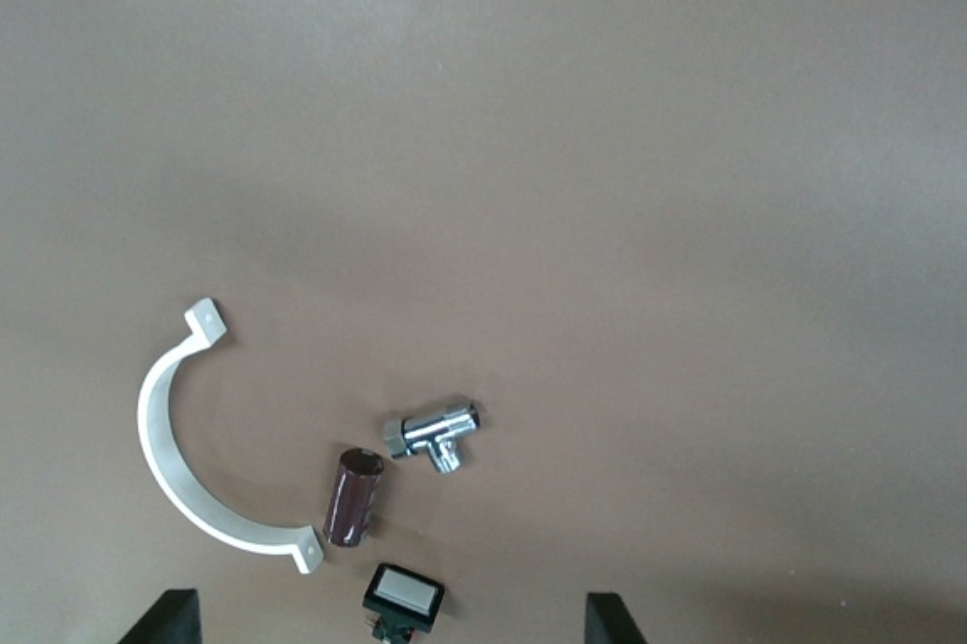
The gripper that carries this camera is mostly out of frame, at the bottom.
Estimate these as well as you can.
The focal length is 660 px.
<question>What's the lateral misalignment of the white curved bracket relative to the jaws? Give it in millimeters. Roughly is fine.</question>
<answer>left: 121 millimeters</answer>
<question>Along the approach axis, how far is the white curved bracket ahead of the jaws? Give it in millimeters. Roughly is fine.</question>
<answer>297 millimeters</answer>
